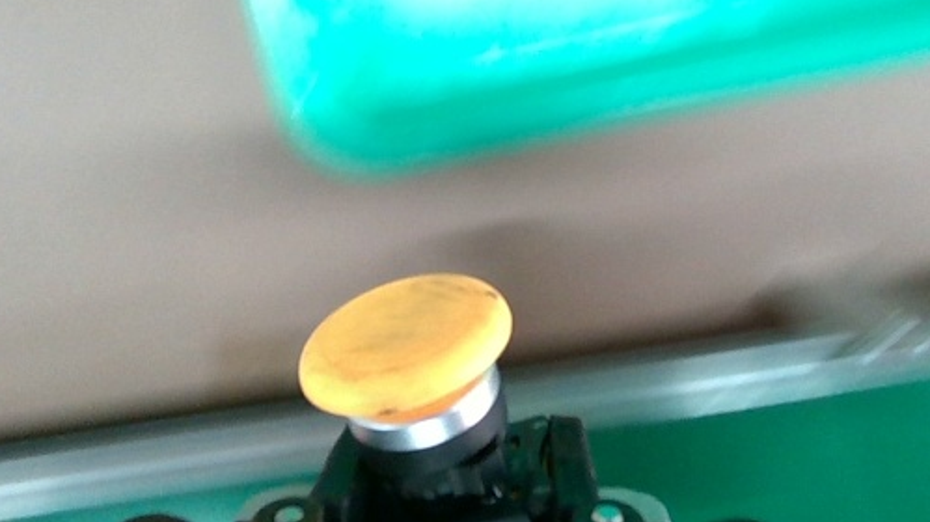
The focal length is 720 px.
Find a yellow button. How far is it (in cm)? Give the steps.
Location: (407, 345)
Edge pixels: (300, 382), (509, 319)
Size in pixels = sqrt((509 - 300)**2 + (382 - 319)**2) = 218 px
Actual size ~ 3.9 cm
Depth = focal length * actual size / size in pixels = 720 * 3.9 / 218 = 12.9 cm
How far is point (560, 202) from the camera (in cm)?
25.2
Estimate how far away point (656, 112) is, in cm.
24.5
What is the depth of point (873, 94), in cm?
24.3
